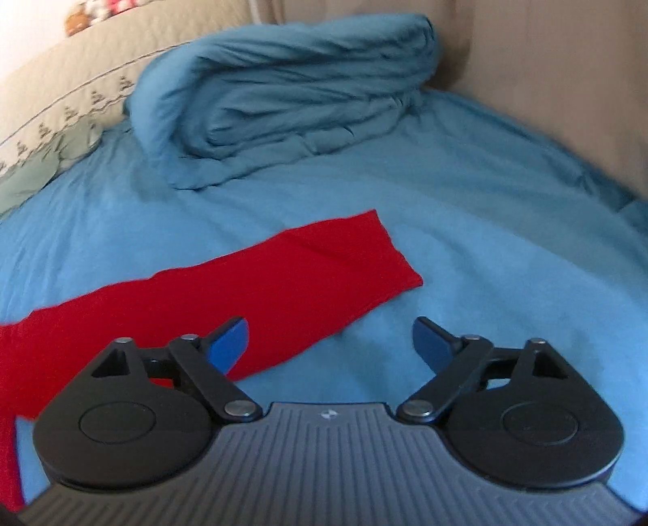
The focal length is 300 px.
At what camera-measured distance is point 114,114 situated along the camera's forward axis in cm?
95.4

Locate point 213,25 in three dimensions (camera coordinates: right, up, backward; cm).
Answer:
(-53.7, 107.4, -100.9)

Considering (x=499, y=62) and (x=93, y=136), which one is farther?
(x=93, y=136)

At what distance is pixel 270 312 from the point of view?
0.186m

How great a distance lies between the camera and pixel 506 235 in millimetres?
205

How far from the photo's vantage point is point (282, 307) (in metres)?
0.188

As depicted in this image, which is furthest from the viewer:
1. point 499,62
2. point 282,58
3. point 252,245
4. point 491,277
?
point 499,62

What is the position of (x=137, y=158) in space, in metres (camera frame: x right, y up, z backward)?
(-0.397, 0.205, -0.508)

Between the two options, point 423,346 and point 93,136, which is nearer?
point 423,346

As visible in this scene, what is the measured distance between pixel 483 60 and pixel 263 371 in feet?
1.887

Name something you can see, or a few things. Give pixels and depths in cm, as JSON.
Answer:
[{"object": "wooden wall", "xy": [546, 60], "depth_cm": 30.7}, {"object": "sheet", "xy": [486, 242], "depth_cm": 20.3}, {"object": "red sleeve", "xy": [307, 266], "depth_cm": 21.0}, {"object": "rolled blue duvet", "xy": [292, 93], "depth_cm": 33.8}]

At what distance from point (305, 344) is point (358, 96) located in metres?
0.342

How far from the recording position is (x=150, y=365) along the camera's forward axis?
0.077m

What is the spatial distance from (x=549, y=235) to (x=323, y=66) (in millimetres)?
332

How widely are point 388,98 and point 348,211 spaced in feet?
0.836

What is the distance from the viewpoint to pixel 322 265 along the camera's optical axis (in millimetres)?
209

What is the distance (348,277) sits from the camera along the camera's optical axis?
0.654 feet

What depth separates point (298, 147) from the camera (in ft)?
1.142
